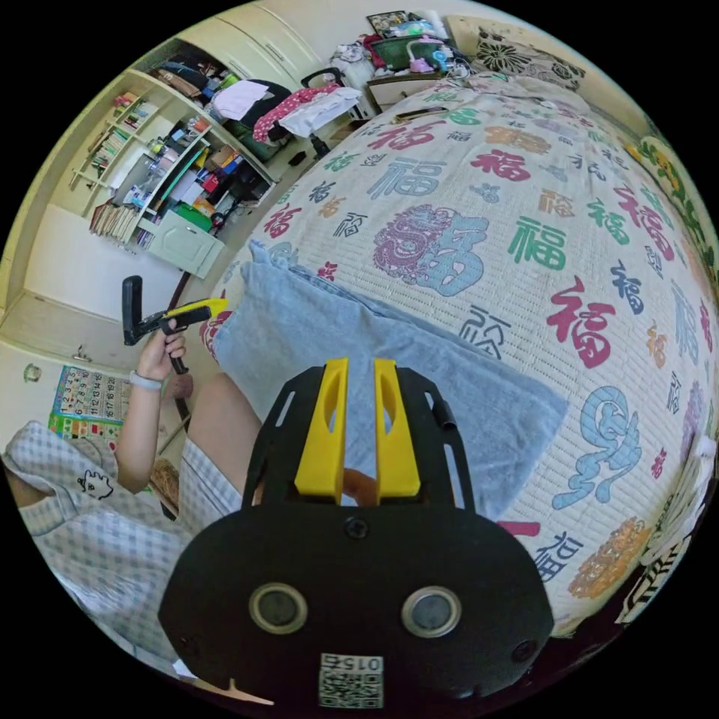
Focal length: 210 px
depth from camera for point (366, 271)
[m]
Approximately 0.417 m.

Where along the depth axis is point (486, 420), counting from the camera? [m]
0.250 m or so.

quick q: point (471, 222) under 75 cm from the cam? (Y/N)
Y

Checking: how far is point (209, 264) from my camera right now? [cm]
Looks like 206.8 cm.

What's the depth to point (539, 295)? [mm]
Looks like 272 mm.

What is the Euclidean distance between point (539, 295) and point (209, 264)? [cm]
~298.7 cm

